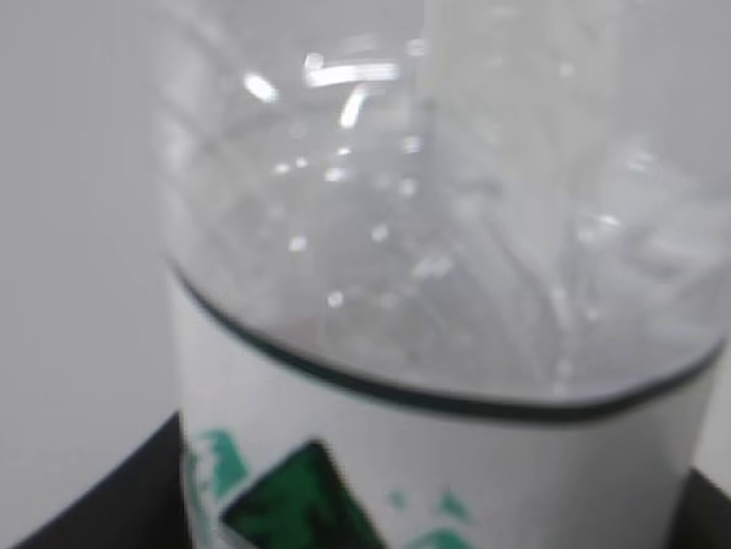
Q1. Could you estimate how far the spot at x=617, y=449 is from the camera?
A1. roughly 105 mm

Q2. So how far is the spot at x=96, y=532 from the spot at x=89, y=360?
A2. roughly 244 mm

Q3. How much deeper does the spot at x=116, y=457 sit in the image than the spot at x=96, y=532?
A3. roughly 234 mm

Q4. Guess how far the spot at x=678, y=486 is from the lens.
A4. roughly 94 mm

Q5. I'd like the distance from the camera to the spot at x=70, y=470.
A5. roughly 316 mm

